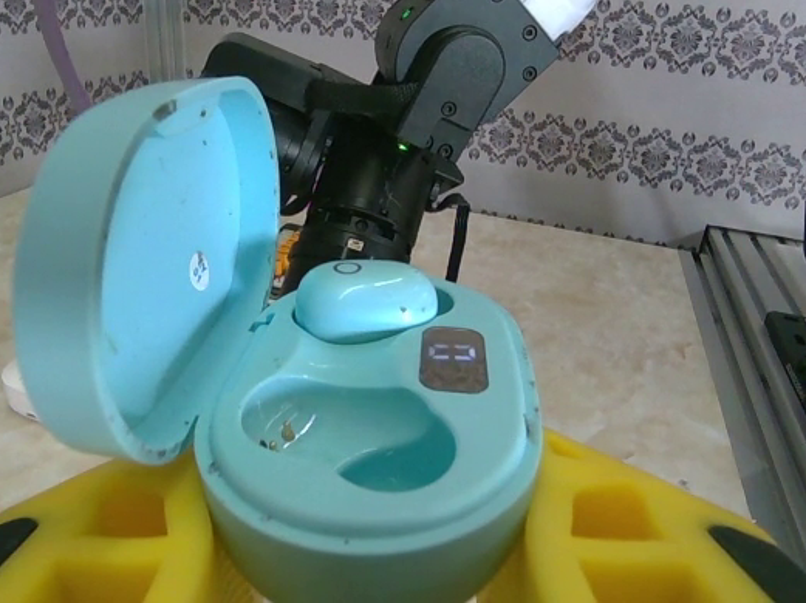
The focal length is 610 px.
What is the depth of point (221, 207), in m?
0.094
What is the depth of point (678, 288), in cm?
55.9
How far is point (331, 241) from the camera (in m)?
0.281
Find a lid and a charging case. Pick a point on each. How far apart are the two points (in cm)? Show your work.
Lid: at (146, 263), depth ≈ 7.2 cm
Charging case: at (368, 467), depth ≈ 7.1 cm
Offset in the image plane ≈ 3.5 cm
Depth offset = 7.2 - 7.1 = 0.1 cm
Straight-line distance = sqrt(offset in the image plane^2 + depth offset^2) = sqrt(3.5^2 + 0.1^2) = 3.5 cm
